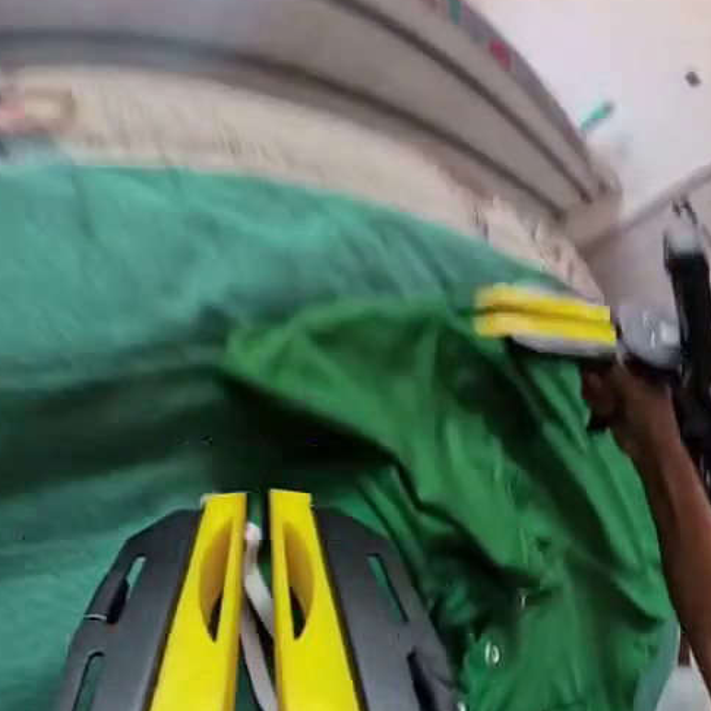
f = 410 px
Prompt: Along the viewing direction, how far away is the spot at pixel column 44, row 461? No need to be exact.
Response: 18 cm

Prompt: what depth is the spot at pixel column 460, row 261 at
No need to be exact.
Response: 64 cm

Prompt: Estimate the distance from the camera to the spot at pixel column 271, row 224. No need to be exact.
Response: 39 cm

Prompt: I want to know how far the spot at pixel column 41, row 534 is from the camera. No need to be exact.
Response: 17 cm

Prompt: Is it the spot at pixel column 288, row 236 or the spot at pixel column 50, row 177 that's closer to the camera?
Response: the spot at pixel column 50, row 177

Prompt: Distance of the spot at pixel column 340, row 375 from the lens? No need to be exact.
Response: 35 cm

